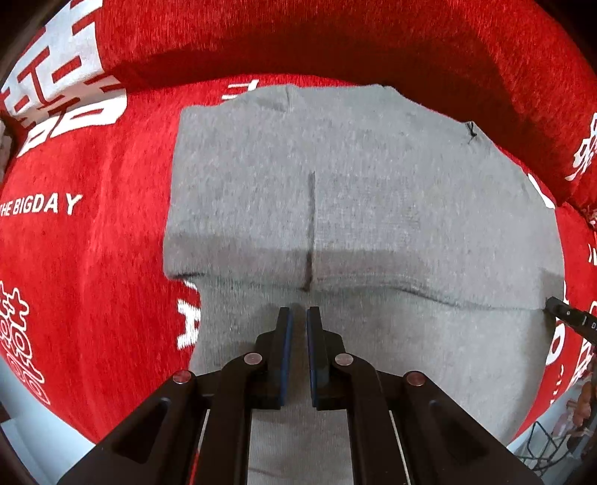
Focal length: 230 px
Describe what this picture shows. A view past a black two-jawed gripper shows a folded grey piece of clothing or cloth lying on red fabric printed with white characters, with a second black gripper tip reaching in from the right.
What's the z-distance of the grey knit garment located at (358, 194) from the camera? about 15.0 cm
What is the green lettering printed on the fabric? The lettering is white, not green.
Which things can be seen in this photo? A folded grey cloth item, red fabric with white lettering and symbols, black gripper jaws at the bottom, another black gripper tip at the right edge, and some dark wires at the lower right.
